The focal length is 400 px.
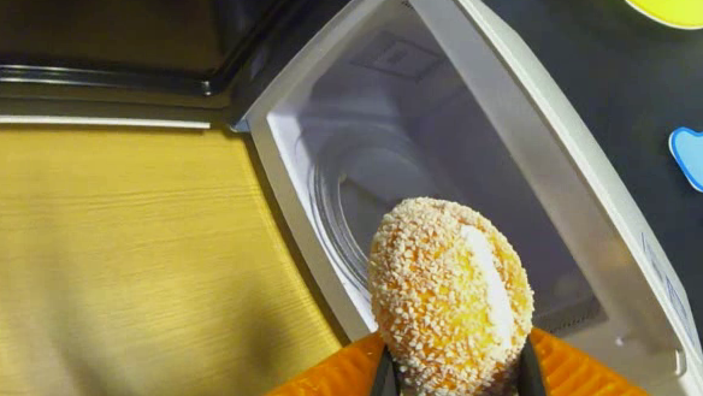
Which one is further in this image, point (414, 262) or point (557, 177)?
point (557, 177)

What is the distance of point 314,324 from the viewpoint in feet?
1.005

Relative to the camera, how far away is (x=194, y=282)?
0.863 feet

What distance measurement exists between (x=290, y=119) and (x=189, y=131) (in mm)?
97

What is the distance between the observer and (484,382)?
0.107 meters

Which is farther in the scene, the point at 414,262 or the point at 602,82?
the point at 602,82

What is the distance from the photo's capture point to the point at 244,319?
27.1 cm

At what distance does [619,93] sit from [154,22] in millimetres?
564

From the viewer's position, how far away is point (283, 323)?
29.0 centimetres

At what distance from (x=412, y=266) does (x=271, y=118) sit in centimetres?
25.0

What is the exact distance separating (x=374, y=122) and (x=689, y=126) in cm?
44.6

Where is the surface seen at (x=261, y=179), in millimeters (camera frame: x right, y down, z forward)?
(-85, -18, 354)

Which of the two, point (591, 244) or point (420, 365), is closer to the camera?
point (420, 365)

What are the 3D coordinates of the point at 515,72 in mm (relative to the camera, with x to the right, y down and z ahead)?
(82, -74, 175)

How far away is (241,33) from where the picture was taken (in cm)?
24.3

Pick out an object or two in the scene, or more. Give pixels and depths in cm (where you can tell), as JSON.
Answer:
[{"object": "white microwave oven", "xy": [454, 129]}, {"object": "food", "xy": [450, 307], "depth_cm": 11.3}, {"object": "pale wooden counter", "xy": [81, 273]}]

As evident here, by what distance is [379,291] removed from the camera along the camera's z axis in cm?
12.6

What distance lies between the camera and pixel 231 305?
10.70 inches
